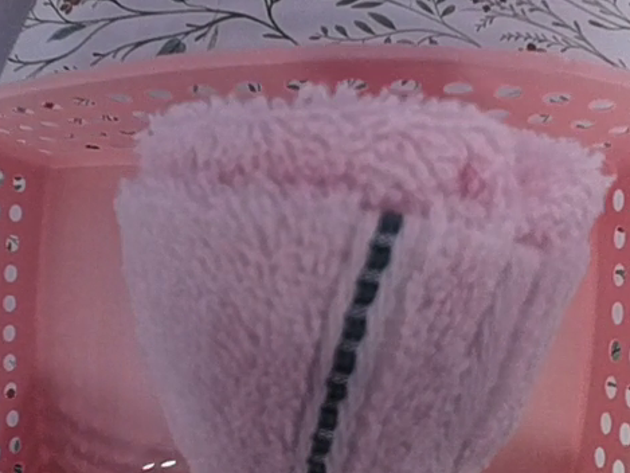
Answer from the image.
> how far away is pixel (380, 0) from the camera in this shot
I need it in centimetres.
19.9
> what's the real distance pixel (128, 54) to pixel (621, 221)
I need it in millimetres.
246
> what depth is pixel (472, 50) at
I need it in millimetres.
109
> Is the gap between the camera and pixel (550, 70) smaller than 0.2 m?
yep
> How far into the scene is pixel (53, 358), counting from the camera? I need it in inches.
8.0
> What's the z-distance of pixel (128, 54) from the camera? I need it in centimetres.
21.6
